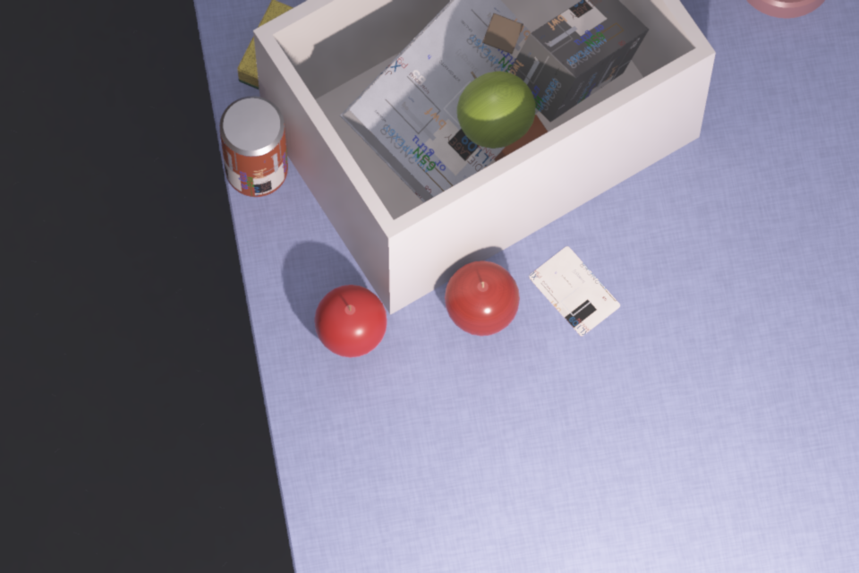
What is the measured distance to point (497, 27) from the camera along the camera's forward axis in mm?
3631

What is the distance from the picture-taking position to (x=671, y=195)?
3.76 meters

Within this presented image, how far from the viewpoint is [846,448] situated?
366.6 cm

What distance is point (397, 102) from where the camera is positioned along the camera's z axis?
361.8cm

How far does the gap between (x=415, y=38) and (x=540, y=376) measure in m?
0.37

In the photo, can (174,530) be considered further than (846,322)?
Yes

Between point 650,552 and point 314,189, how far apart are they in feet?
1.69

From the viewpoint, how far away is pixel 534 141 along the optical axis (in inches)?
139.51

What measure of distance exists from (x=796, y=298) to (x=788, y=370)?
0.08m

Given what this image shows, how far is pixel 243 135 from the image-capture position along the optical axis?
3651 mm

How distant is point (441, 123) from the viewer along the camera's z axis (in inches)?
142.96

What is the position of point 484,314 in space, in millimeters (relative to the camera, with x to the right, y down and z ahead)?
(56, 29, 3650)

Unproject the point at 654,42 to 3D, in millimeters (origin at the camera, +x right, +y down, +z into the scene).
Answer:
(231, -251, 3700)

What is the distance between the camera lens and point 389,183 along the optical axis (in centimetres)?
376.2

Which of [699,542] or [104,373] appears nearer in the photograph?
[699,542]

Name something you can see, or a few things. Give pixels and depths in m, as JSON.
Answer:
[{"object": "box", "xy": [578, 54], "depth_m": 3.608}, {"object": "card", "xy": [574, 291], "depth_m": 3.723}]

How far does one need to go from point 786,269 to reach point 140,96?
1.23 meters
